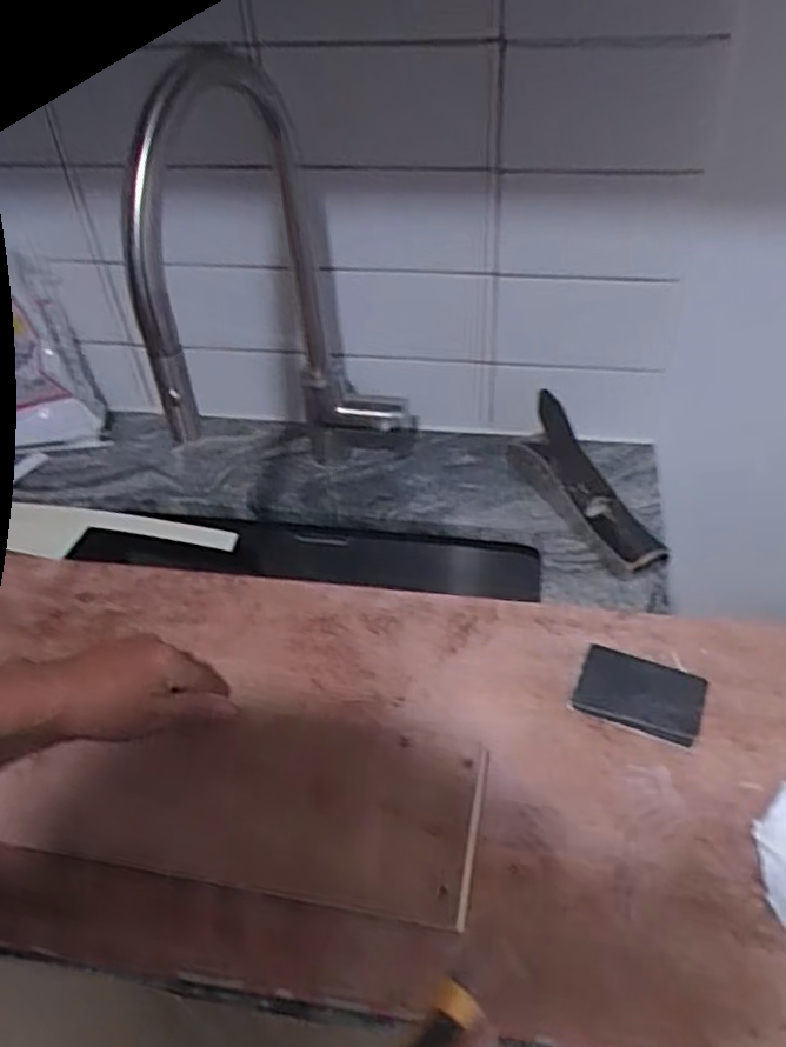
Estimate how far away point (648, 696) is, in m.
0.642
